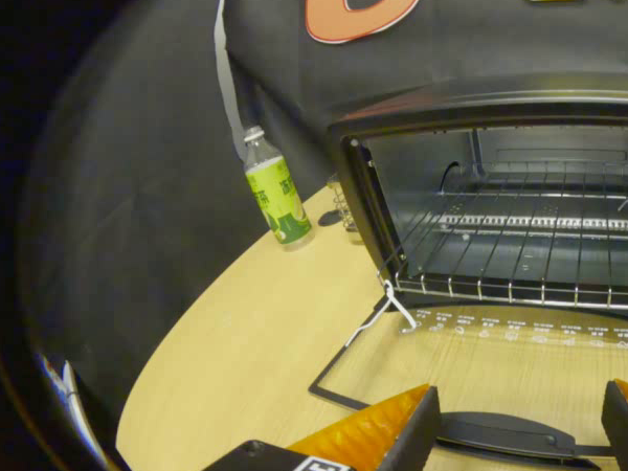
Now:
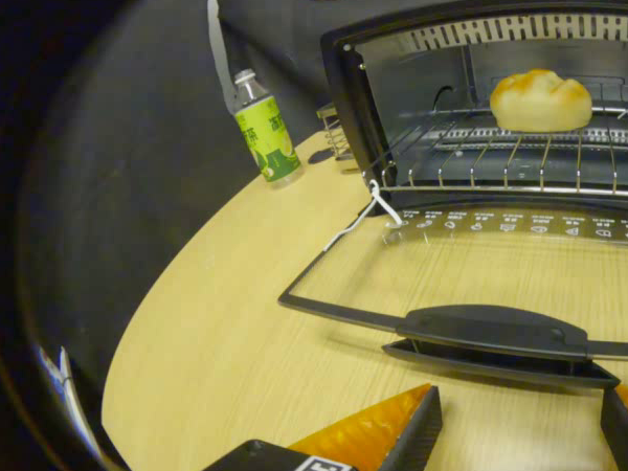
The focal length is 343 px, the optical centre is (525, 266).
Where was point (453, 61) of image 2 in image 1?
[460, 139]
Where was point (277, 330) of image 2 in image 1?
[303, 405]
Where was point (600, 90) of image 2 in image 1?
[603, 169]
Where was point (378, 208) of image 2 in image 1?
[392, 307]
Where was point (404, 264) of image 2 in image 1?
[417, 353]
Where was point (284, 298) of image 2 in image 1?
[311, 390]
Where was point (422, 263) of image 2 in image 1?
[433, 356]
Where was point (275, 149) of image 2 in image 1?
[287, 213]
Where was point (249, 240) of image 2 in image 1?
[264, 304]
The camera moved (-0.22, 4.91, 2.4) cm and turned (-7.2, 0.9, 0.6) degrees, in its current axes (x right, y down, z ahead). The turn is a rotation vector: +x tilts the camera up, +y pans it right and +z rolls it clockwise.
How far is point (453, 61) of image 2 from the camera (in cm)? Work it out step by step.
Match in image 1: (460, 139)
Lens distortion: too large to triangulate
Depth by eye ≈ 32.1 cm
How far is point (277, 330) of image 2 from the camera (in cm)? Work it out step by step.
Match in image 1: (303, 405)
Lens distortion: too large to triangulate
Depth by eye ≈ 19.6 cm
